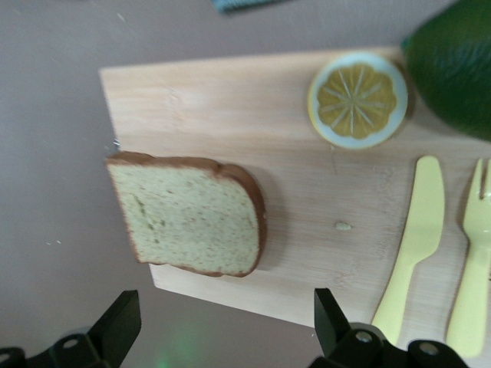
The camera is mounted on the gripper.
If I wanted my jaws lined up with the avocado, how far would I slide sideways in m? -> 0.093 m to the right
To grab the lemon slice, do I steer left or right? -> right
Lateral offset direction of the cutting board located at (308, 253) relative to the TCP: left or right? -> right
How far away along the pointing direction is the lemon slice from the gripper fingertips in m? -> 0.030 m
